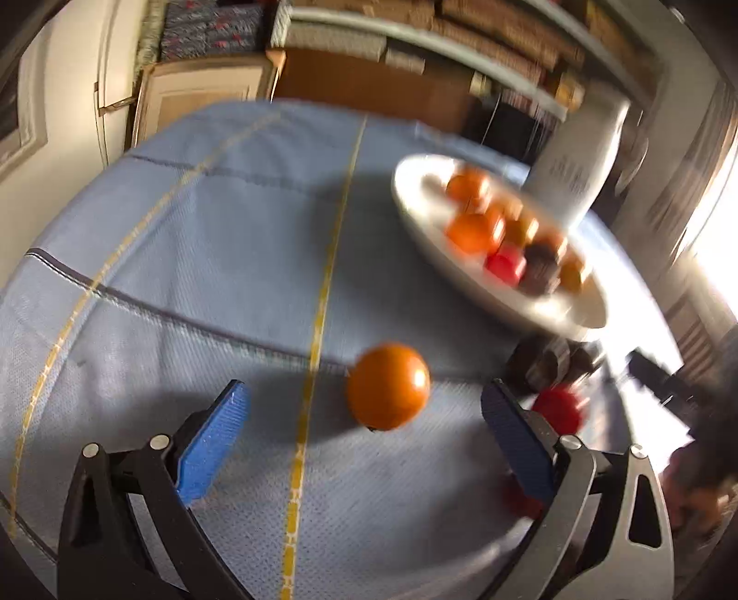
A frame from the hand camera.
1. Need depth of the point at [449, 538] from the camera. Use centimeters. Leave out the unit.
9.5
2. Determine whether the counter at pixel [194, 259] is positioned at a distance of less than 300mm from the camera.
yes
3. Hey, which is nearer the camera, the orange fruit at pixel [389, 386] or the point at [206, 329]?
orange fruit at pixel [389, 386]
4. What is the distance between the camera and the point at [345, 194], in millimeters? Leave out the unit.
255
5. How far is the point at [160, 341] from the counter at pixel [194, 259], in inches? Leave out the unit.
2.5
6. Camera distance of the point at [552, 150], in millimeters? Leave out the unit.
373
